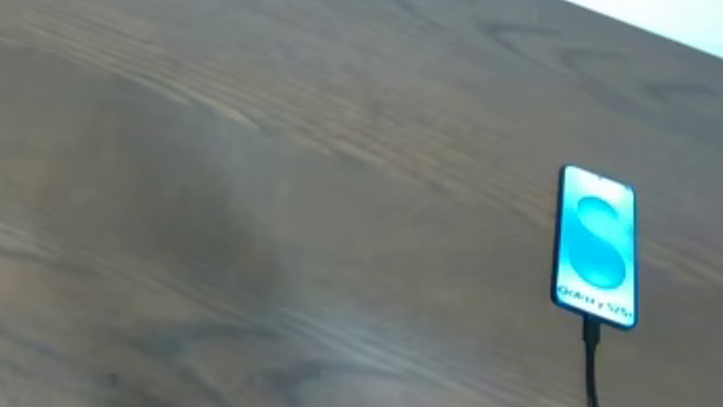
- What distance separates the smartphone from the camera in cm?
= 59.2
